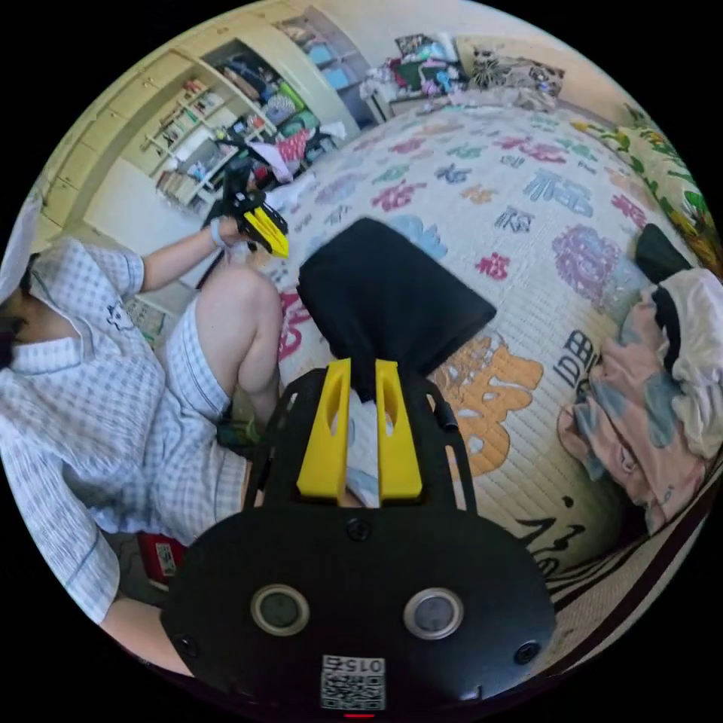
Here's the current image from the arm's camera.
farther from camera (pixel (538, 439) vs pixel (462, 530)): Pixel (538, 439).
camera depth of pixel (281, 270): 37.5 cm.
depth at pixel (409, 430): 7.7 cm.
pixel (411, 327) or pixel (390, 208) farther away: Pixel (390, 208).
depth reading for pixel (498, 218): 19.7 cm.
